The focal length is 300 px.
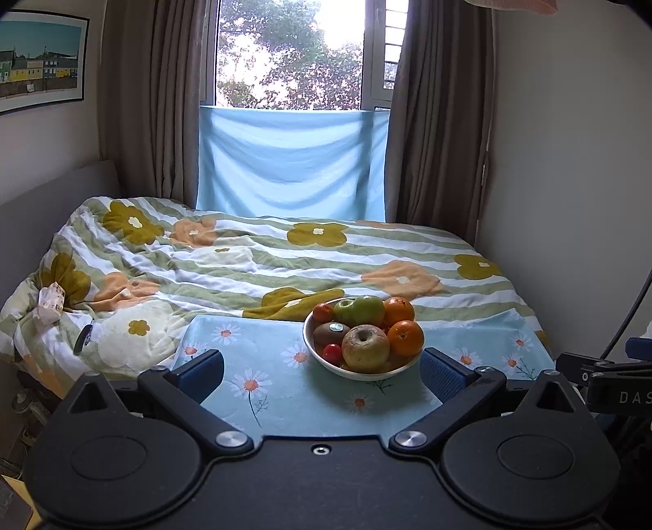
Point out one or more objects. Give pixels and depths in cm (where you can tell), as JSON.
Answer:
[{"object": "window", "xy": [289, 53]}, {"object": "pale blue sheet", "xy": [291, 163], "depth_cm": 164.6}, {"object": "bed", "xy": [253, 261], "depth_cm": 113.8}]

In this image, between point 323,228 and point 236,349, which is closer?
point 236,349

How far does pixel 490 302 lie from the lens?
0.904m

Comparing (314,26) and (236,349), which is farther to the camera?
(314,26)

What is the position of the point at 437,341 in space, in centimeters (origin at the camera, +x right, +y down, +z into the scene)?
(21.4, 10.7, 52.5)

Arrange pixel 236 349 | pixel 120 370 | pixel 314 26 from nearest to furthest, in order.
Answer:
pixel 236 349
pixel 120 370
pixel 314 26

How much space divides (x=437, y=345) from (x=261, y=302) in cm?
58.2

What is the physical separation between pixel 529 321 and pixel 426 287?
382 mm

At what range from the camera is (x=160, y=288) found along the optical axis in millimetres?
967

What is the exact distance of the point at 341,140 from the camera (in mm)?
1588

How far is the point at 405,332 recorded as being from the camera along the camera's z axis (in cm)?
43.8

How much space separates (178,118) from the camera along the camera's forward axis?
4.396 feet

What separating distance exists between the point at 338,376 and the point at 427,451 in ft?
1.331

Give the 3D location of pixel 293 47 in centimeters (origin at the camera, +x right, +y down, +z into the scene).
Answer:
(-15.7, -132.5, 132.8)

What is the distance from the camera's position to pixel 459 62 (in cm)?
115.3

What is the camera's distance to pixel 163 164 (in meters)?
1.450

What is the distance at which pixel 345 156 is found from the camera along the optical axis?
1.631 metres

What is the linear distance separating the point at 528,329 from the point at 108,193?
192.2cm
